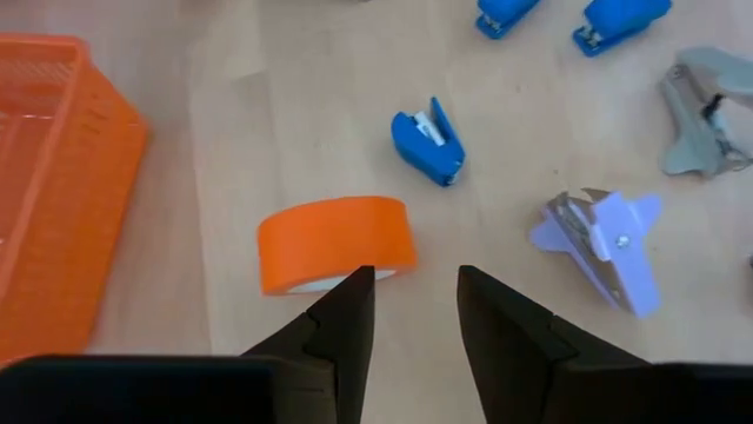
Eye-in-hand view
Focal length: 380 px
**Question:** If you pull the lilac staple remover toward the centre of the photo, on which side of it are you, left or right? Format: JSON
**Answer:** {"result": "left"}

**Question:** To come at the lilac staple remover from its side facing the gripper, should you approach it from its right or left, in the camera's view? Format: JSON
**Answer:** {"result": "left"}

